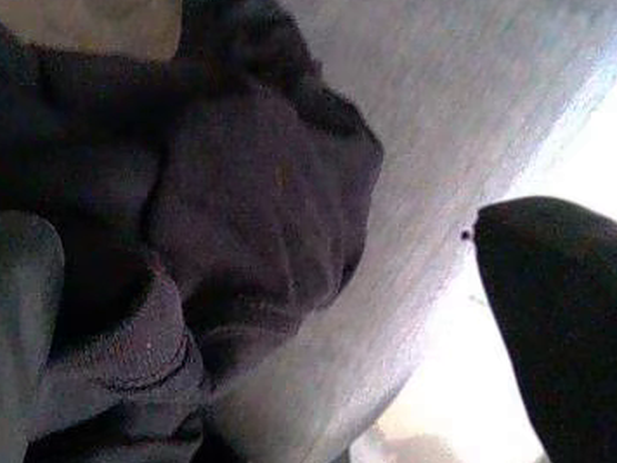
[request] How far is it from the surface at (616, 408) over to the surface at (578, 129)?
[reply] about 30.7 cm
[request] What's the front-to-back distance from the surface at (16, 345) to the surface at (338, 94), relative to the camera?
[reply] about 24.0 cm
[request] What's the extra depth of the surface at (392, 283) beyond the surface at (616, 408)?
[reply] about 26.9 cm
